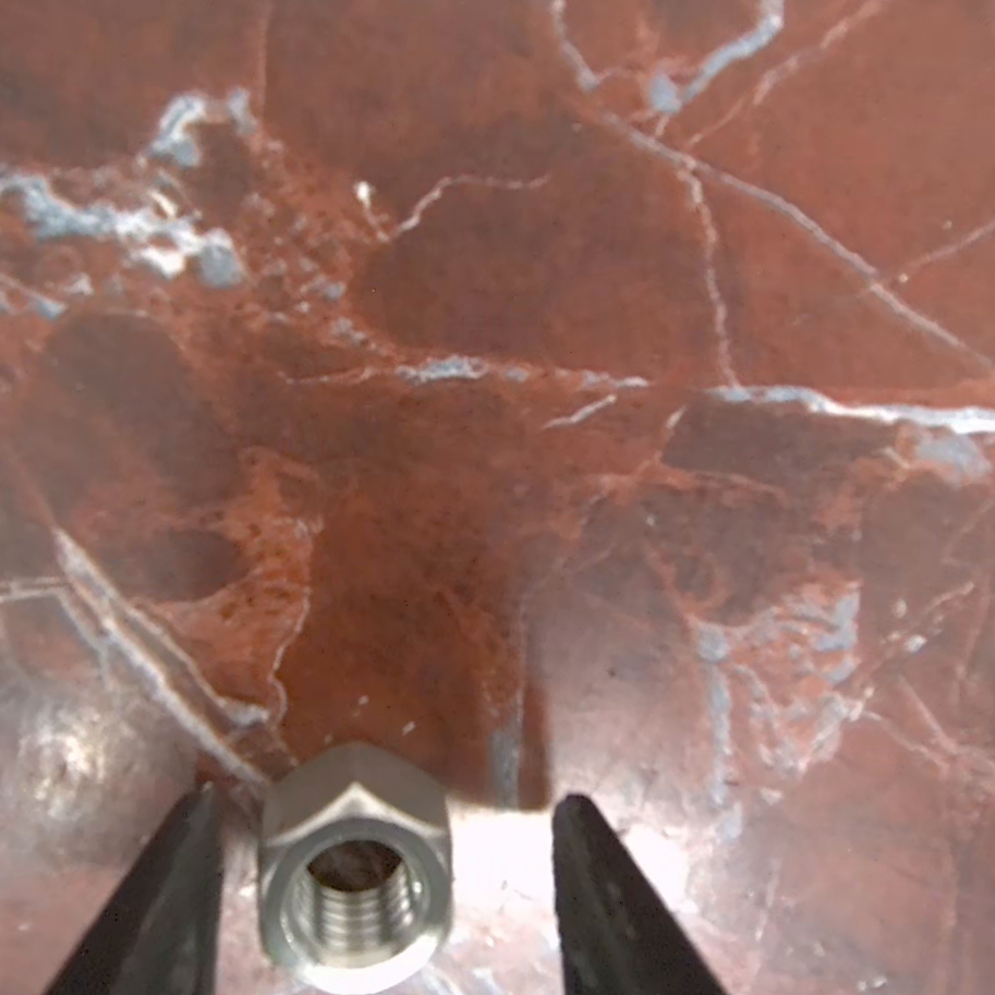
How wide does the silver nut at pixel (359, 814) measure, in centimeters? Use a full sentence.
To grasp the silver nut at pixel (359, 814), the gripper must open about 2.3 cm.
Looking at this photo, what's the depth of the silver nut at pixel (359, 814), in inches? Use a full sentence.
Relative to the camera, the silver nut at pixel (359, 814) sits at a depth of 3.4 in.
